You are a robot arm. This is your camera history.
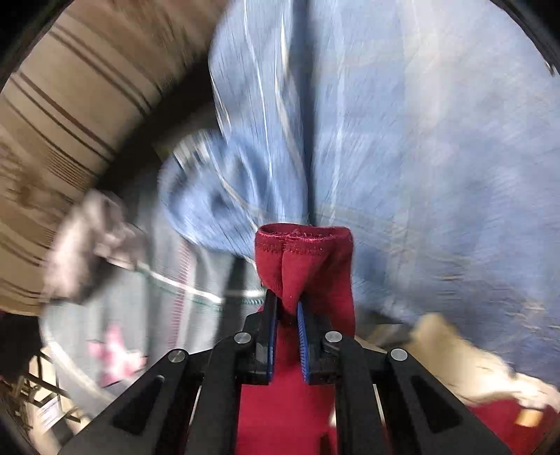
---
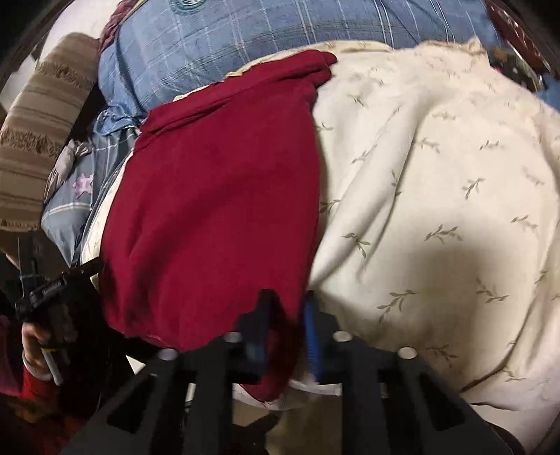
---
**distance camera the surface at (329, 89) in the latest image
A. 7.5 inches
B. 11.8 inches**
A. 7.5 inches

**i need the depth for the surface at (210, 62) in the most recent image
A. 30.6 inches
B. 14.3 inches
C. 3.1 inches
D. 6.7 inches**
B. 14.3 inches

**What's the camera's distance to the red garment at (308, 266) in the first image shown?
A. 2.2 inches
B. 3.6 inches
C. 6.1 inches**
B. 3.6 inches

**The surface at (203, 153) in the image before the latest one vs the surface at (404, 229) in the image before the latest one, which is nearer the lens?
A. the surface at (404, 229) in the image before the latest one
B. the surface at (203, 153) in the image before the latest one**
A. the surface at (404, 229) in the image before the latest one

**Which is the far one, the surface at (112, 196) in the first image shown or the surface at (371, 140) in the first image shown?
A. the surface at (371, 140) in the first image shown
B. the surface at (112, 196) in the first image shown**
B. the surface at (112, 196) in the first image shown

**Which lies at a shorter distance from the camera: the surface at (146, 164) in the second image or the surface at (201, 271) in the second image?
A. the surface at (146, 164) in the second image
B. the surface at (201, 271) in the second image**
B. the surface at (201, 271) in the second image

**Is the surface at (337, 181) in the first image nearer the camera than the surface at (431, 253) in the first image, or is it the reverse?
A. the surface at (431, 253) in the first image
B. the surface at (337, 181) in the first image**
A. the surface at (431, 253) in the first image

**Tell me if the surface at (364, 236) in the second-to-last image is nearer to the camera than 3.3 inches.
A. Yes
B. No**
B. No

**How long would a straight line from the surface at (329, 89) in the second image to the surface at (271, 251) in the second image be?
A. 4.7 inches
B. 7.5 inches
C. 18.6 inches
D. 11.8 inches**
B. 7.5 inches

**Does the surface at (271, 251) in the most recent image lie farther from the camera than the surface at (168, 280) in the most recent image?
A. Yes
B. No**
B. No

